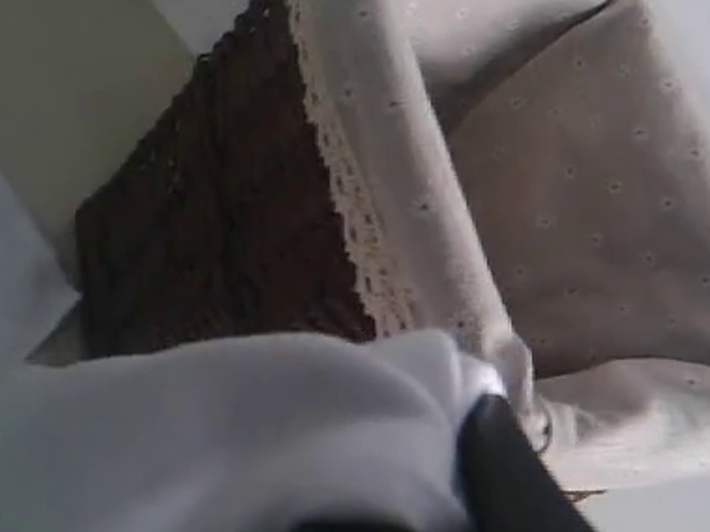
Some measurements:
Question: Out of the point at (559,173) and the point at (437,446), which one is the farther away?
1: the point at (559,173) 2: the point at (437,446)
Answer: 1

Question: Does the point at (171,195) appear deeper in the image than the point at (383,34)?
1: No 2: Yes
Answer: 2

Question: Is the point at (667,124) more than 120 cm from where the picture was taken?
1: No 2: Yes
Answer: 1

